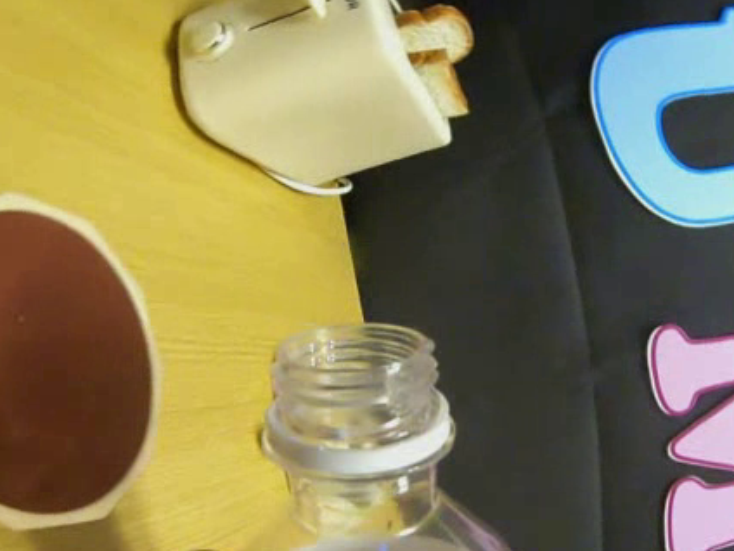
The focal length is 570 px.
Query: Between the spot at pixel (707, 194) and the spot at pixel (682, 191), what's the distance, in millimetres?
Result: around 31 mm
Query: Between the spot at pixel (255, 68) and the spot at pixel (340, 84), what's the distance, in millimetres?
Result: around 61 mm
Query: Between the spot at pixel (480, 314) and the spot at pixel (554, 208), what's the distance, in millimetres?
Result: around 166 mm
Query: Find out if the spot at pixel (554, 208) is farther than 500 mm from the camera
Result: yep
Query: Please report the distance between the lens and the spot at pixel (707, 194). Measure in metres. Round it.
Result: around 0.57 m
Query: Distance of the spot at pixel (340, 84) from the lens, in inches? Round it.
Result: around 15 in
